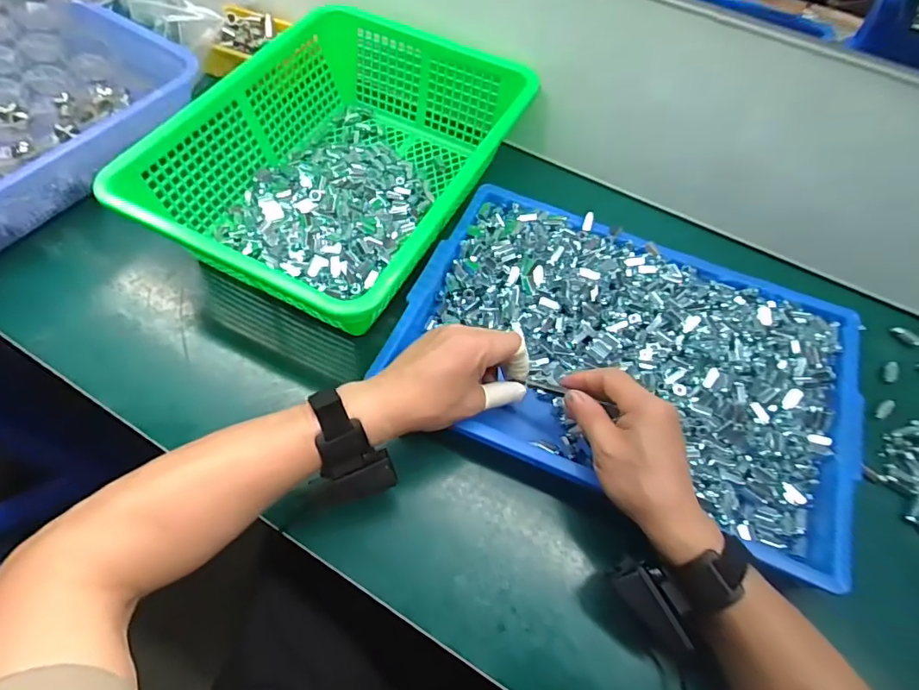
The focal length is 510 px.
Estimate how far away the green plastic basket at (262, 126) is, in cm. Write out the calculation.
Edge pixels: (399, 22), (226, 274)
Physical size ≈ 34.5 cm
Size in the image = √((399 - 226)² + (274 - 22)²) = 306 px
Depth = focal length · physical size / size in the image = 510 · 34.5 / 306 = 57.5 cm
